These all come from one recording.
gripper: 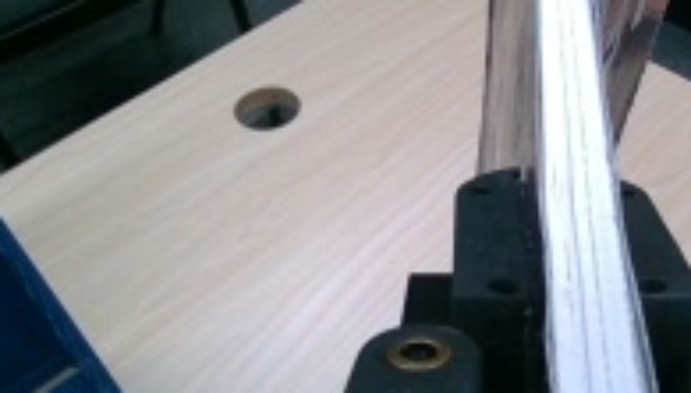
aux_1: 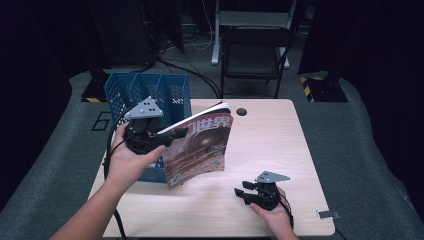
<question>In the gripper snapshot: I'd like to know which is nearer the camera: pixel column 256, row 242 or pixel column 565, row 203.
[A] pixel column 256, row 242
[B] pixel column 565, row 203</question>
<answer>[B]</answer>
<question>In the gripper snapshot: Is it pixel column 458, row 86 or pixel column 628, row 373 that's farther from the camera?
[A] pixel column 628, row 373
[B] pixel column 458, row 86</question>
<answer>[B]</answer>
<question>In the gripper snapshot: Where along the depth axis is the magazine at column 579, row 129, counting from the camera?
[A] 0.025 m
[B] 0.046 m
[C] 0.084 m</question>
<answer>[C]</answer>
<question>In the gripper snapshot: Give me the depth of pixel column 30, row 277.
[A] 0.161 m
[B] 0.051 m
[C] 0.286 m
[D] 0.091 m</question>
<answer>[C]</answer>
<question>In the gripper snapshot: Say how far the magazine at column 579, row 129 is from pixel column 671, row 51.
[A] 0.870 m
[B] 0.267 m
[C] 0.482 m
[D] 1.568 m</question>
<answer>[D]</answer>
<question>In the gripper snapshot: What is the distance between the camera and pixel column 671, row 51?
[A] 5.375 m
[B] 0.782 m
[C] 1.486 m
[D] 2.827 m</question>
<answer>[C]</answer>
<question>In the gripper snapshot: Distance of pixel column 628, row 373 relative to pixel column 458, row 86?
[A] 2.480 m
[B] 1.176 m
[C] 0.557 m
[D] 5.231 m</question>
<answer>[C]</answer>
